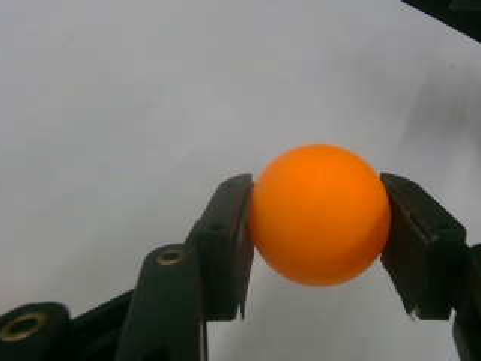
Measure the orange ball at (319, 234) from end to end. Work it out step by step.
Actual size ~ 3.3 cm
Endpoints: (319, 145), (319, 285)
Size in pixels = 285 - 145 = 140 px
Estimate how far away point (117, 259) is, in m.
0.156
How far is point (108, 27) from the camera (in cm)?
23.9
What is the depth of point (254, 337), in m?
0.153
